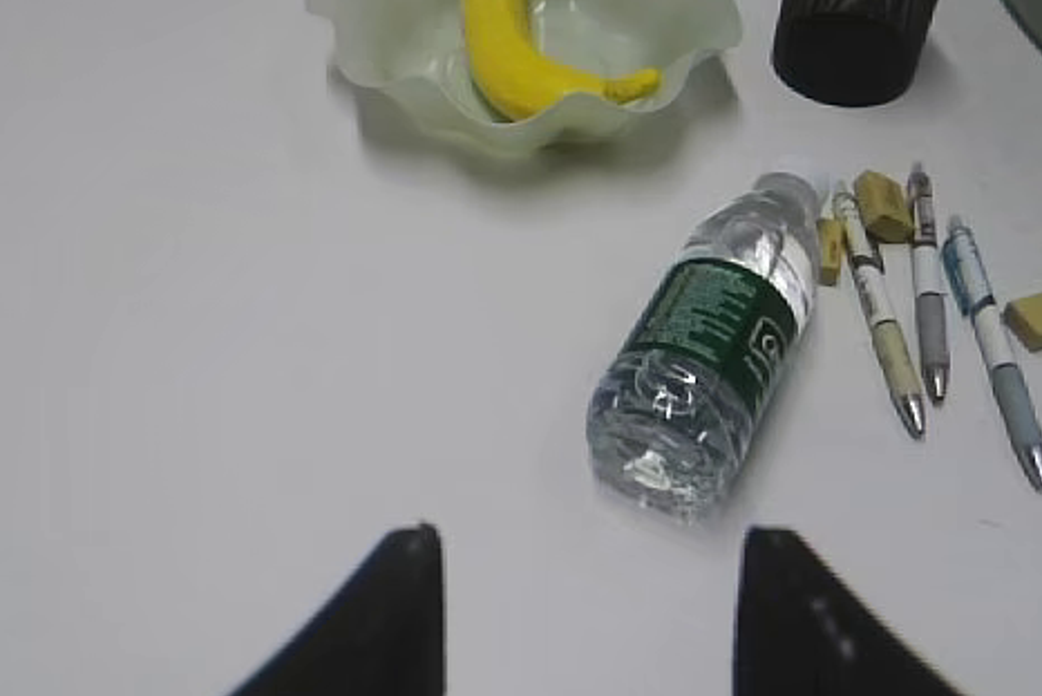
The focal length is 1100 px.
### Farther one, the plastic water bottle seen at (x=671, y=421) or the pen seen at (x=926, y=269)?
the pen

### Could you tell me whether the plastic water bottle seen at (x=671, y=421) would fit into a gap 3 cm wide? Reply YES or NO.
NO

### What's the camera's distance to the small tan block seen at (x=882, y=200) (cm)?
50.7 cm

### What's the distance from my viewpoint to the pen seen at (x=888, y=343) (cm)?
45.6 cm

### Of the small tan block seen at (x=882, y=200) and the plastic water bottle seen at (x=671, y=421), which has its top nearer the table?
the small tan block

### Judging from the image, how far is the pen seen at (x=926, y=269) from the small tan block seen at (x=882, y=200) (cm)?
3.9 cm

